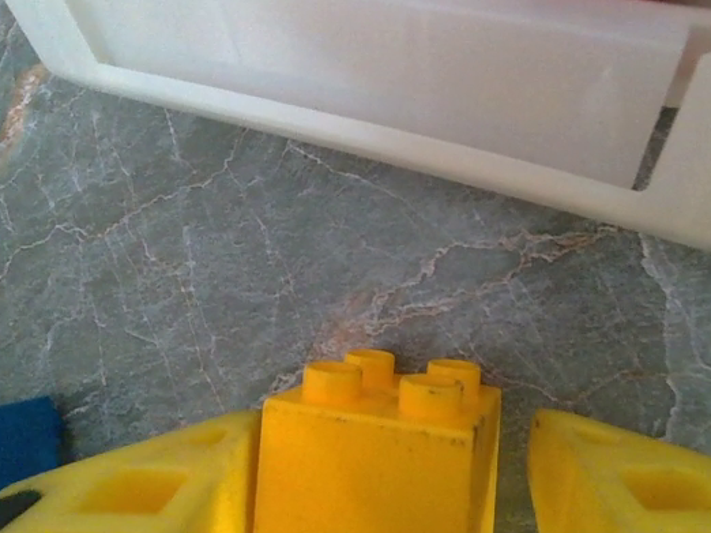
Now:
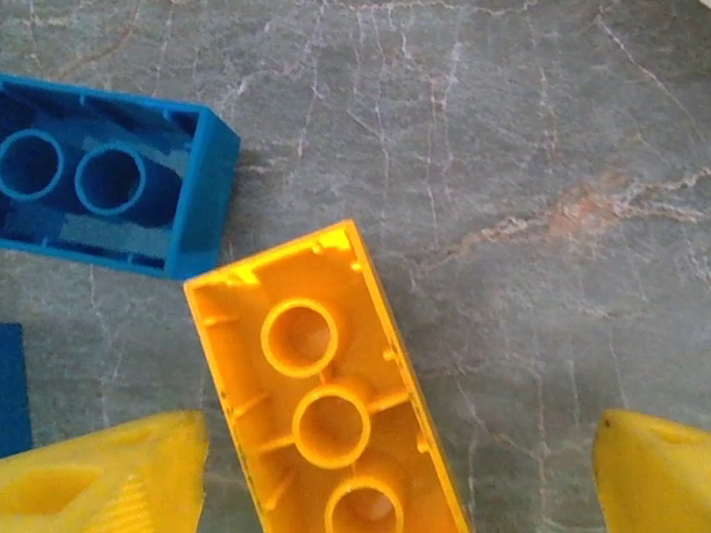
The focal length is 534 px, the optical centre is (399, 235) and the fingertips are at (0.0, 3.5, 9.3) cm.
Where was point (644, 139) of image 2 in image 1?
[370, 245]
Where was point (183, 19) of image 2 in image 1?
out of view
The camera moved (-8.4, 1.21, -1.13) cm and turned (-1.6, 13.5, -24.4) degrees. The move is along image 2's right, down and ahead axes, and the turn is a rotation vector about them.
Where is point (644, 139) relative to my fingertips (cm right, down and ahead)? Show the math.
Match in image 1: (370, 245)
Lens distortion: small
Corrected for the turn = (370, 245) rotated by (1.6, -13.5, 24.4) degrees = (245, 190)
Parallax in x = 245 - 644 = -399 px
Pixels from centre = 245 - 399 = -154 px
Depth = (focal length * move right - pixels from centre * move ahead) / parallax = (534 * (-8.4) - (-154) * (-1.13)) / (-399) = (-4485.6 - 174.02) / (-399) = -4659.62 / (-399) = 11.7 cm
Right of the camera = (x - centre x) * depth / focal length = (644 - 399) * 11.7 / 534 = 5.4 cm
Down from the camera = (y - centre y) * depth / focal length = (139 - 235) * 11.7 / 534 = -2.1 cm
Offset = (right, down, depth) - fingertips = (5.4, -2.1, 11.7) - (0.0, 3.5, 9.3) = (5.4, -5.6, 2.4) cm
Between the fingers? no
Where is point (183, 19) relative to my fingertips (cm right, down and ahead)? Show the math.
Match in image 1: out of view, so can't triangulate
Estimated depth ~ 12.3 cm
Right of the camera = (x - centre x) * depth / focal length = (183 - 399) * 12.3 / 534 = -5.0 cm
Down from the camera = (y - centre y) * depth / focal length = (19 - 235) * 12.3 / 534 = -5.0 cm
Offset = (right, down, depth) - fingertips = (-5.0, -5.0, 12.3) - (0.0, 3.5, 9.3) = (-5.0, -8.5, 3.0) cm
Between the fingers? no
